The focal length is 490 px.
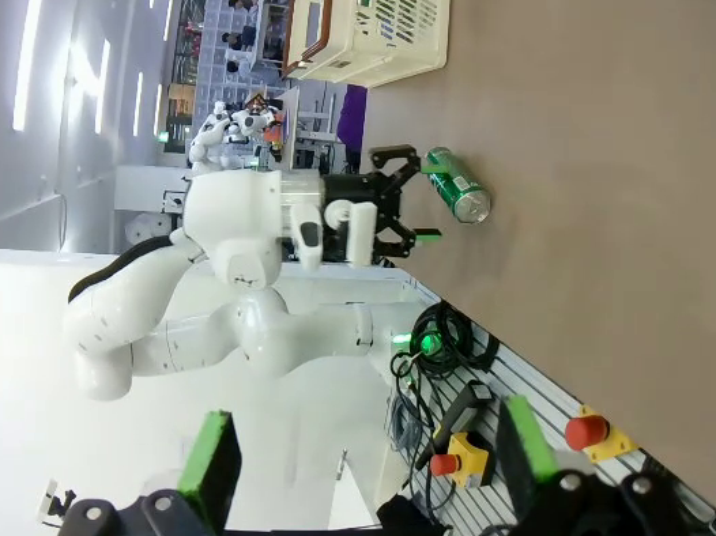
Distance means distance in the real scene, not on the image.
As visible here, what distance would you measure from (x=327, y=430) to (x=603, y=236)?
1.913 m

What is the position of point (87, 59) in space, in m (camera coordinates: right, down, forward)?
(-2.314, -1.803, 3.534)

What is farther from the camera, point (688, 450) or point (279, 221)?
point (279, 221)

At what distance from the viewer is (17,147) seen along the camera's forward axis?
2482 millimetres

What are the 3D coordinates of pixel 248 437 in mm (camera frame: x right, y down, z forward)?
(-471, 743, 2031)

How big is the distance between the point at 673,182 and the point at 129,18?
5.677 metres

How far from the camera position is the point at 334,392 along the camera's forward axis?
83.05 inches

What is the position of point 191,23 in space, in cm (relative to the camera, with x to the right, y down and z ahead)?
(-208.7, -310.5, 547.3)

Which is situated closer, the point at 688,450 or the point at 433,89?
the point at 688,450

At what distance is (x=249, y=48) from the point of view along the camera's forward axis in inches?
214.12

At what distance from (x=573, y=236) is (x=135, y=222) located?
19.287 ft

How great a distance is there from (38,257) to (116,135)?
12.582 feet

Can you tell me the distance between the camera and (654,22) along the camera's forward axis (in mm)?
353

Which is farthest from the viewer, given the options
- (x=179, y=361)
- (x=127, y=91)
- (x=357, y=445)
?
(x=127, y=91)

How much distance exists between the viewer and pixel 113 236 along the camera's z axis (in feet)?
18.227

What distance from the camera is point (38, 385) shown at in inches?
64.87

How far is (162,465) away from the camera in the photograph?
75.17 inches

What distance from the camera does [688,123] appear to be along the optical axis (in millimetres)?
334

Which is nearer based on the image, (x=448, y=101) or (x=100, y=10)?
(x=448, y=101)

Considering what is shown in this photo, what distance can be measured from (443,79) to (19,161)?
115.35 inches

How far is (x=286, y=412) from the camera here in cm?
206.0

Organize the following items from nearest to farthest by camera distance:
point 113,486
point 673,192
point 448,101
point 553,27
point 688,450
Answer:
point 688,450 → point 673,192 → point 553,27 → point 448,101 → point 113,486

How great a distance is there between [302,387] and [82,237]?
10.744ft
